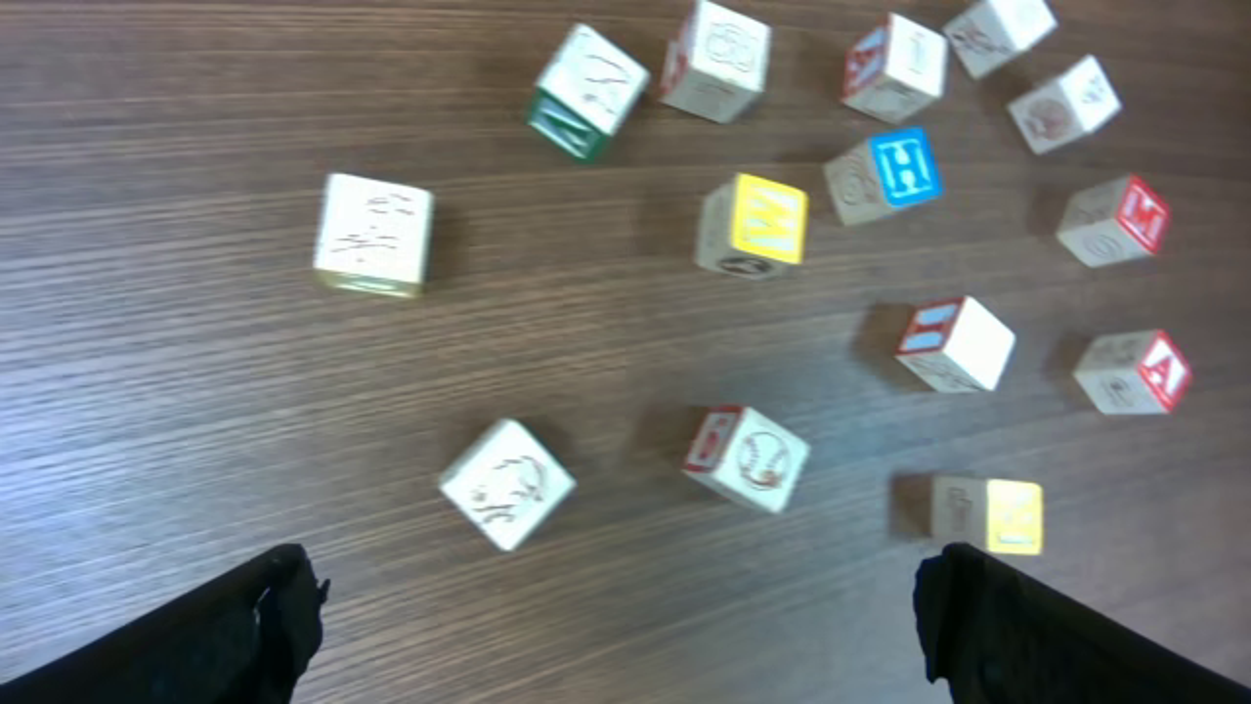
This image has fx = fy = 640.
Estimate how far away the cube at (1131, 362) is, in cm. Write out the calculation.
Physical size ~ 4.0 cm
Edges: (1131, 333), (1131, 413)
Size in pixels = 413 - 333 = 80 px
Depth = focal length * physical size / size in pixels = 640 * 4.0 / 80 = 32.0 cm
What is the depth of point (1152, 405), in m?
0.30
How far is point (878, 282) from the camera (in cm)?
29.0
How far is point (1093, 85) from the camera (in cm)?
30.6
